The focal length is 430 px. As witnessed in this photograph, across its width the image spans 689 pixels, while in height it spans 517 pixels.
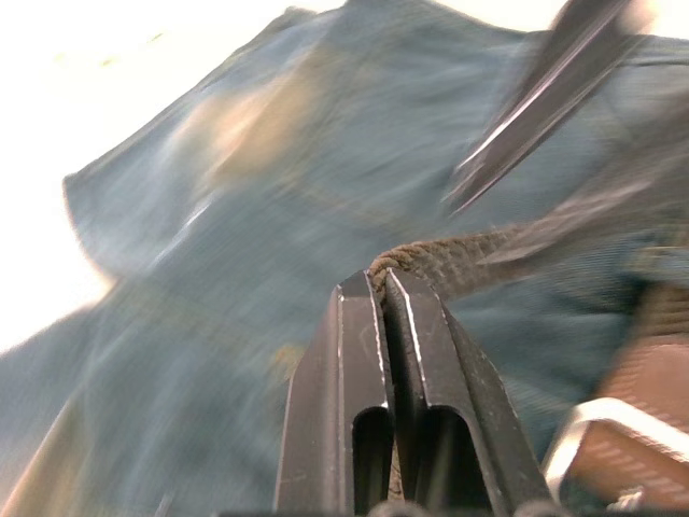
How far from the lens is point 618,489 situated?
0.119 m

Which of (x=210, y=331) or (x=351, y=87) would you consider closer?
(x=210, y=331)

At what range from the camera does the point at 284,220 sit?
23.4cm

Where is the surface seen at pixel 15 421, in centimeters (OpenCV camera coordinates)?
(-17.7, 9.0, 22.5)

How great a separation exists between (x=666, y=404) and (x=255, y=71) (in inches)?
13.19

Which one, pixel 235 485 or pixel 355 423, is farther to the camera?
pixel 235 485

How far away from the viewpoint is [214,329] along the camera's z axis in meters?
0.207

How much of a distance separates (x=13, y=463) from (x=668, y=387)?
0.286 metres

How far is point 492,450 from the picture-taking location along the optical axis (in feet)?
0.182

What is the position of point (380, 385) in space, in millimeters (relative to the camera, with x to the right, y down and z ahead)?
(5, 19, 61)

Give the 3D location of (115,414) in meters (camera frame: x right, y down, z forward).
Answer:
(-0.109, 0.076, 0.200)

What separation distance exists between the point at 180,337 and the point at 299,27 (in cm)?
27.5

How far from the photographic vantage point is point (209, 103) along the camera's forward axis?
34.1cm

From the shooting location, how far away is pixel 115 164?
1.135 ft

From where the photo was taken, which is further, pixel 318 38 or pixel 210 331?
pixel 318 38

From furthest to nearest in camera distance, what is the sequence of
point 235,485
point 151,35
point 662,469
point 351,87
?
1. point 151,35
2. point 351,87
3. point 235,485
4. point 662,469

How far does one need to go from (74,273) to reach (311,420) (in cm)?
30.4

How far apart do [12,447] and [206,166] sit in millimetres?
194

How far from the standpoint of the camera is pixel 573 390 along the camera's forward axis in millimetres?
144

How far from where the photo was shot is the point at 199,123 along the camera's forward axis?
329 millimetres

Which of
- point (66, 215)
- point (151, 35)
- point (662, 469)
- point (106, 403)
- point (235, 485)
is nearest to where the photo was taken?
point (662, 469)

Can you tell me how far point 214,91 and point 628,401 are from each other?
34.5 cm

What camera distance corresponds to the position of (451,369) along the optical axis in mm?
64
